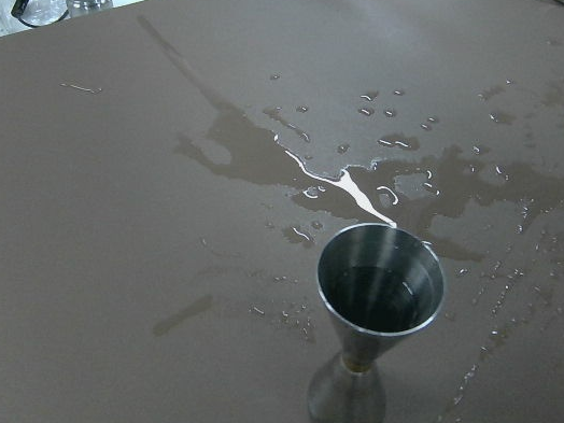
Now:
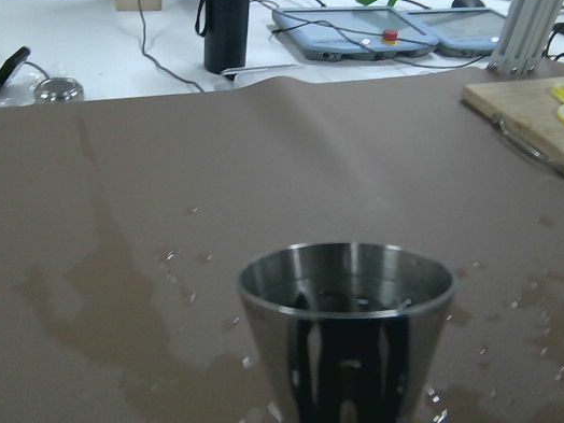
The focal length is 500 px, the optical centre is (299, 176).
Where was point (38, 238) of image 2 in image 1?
[169, 114]
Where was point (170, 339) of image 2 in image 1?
[306, 165]
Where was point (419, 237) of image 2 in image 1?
[460, 68]
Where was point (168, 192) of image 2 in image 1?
[250, 65]
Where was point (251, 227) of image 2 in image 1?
[328, 81]
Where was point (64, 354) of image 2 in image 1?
[236, 186]
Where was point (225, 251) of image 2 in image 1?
[316, 101]
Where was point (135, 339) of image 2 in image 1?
[281, 169]
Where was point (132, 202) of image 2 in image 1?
[227, 77]
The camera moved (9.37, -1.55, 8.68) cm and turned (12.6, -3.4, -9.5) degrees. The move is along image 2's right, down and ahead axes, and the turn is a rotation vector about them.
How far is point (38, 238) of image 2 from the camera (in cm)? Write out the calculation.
Match in image 1: (169, 114)
Lens distortion: small
Without the rotation = (169, 114) rotated by (-12.6, 3.4, 9.5) degrees = (204, 206)
Parallax in x = 204 − 38 = 166 px
Pixels from centre = 204 − 299 = -95 px
Depth = (focal length × move right − pixels from centre × move ahead) / parallax = (500 × 9.37 − (-95) × 8.68) / 166 = (4685 − (-824.6)) / 166 = 5509.6 / 166 = 33.2 cm
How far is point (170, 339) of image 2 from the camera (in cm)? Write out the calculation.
Match in image 1: (306, 165)
Lens distortion: small
Without the rotation = (306, 165) rotated by (-12.6, 3.4, 9.5) degrees = (329, 280)
Parallax in x = 329 − 170 = 159 px
Pixels from centre = 329 − 299 = 30 px
Depth = (focal length × move right − pixels from centre × move ahead) / parallax = (500 × 9.37 − 30 × 8.68) / 159 = (4685 − 260.4) / 159 = 4424.6 / 159 = 27.8 cm
